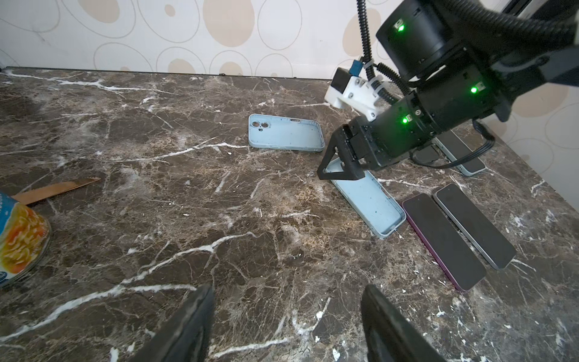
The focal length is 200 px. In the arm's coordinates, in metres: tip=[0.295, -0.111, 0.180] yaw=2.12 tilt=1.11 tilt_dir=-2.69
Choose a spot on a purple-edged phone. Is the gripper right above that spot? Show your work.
Purple-edged phone: at (445, 244)
Going straight down, the gripper lands at: (256, 324)
Error right in the picture ~ 0.298 m
Error up in the picture ~ 0.101 m
Picture right, in the arm's axes = (cos(yaw), sin(yaw)) = (cos(2.12), sin(2.12)) = (-0.522, 0.853)
Picture up, in the arm's axes = (-sin(yaw), cos(yaw)) = (-0.853, -0.522)
Move = error right * picture right + error up * picture up = 0.298 * (-0.522, 0.853) + 0.101 * (-0.853, -0.522) = (-0.242, 0.201) m
Target = tip + move = (0.295, -0.111) + (-0.242, 0.201) = (0.053, 0.090) m
Length of the move = sqrt((-0.242)**2 + 0.201**2) = 0.315 m
Lined up (within 0.02 m)? 0.315 >= 0.02, so no
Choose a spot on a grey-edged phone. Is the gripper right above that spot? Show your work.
Grey-edged phone: at (474, 225)
Going straight down, the gripper lands at: (256, 324)
Error right in the picture ~ 0.380 m
Error up in the picture ~ 0.139 m
Picture right, in the arm's axes = (cos(yaw), sin(yaw)) = (cos(2.12), sin(2.12)) = (-0.522, 0.853)
Picture up, in the arm's axes = (-sin(yaw), cos(yaw)) = (-0.853, -0.522)
Move = error right * picture right + error up * picture up = 0.380 * (-0.522, 0.853) + 0.139 * (-0.853, -0.522) = (-0.317, 0.252) m
Target = tip + move = (0.295, -0.111) + (-0.317, 0.252) = (-0.022, 0.141) m
Length of the move = sqrt((-0.317)**2 + 0.252**2) = 0.405 m
Lined up (within 0.02 m)? 0.405 >= 0.02, so no
